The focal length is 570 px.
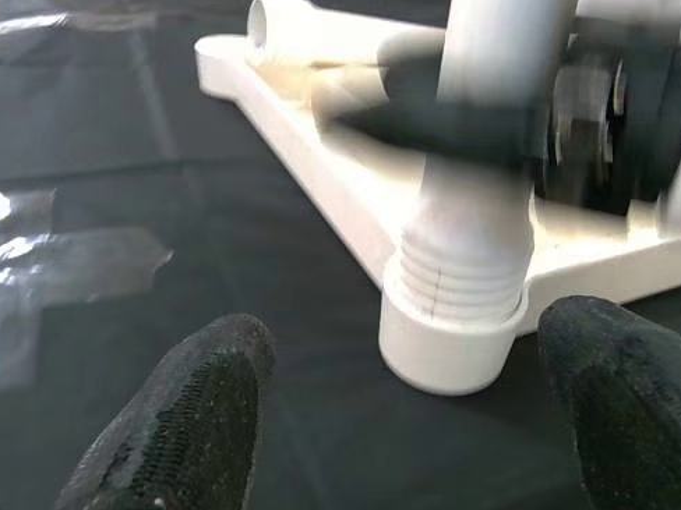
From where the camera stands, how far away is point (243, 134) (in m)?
0.455

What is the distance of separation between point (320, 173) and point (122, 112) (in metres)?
0.218

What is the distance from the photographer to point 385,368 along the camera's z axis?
0.258 m

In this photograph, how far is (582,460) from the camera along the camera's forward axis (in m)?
0.080

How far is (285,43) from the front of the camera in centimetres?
47.3

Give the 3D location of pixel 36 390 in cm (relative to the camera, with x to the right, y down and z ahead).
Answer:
(-12.3, 5.6, 23.7)

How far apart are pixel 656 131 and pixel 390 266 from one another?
0.128 m

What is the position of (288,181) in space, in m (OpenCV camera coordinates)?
(-0.035, -0.049, 0.395)

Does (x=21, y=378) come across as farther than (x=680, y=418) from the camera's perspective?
Yes

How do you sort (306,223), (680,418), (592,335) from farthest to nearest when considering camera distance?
1. (306,223)
2. (592,335)
3. (680,418)

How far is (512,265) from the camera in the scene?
8.64 inches

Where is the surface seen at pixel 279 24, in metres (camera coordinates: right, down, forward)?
(-0.048, -0.185, 0.465)

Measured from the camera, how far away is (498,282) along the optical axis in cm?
22.1

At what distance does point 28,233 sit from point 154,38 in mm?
402

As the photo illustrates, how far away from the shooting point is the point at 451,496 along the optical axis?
0.209m

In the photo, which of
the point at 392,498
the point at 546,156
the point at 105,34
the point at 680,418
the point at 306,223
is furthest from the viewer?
the point at 105,34

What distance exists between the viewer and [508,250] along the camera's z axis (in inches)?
8.42

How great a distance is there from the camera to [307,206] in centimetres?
37.0

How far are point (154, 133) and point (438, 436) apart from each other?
1.084 feet

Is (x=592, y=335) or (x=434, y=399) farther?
(x=434, y=399)

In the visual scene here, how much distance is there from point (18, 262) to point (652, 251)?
327 mm

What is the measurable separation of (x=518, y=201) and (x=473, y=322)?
55 millimetres

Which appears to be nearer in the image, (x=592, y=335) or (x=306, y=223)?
(x=592, y=335)
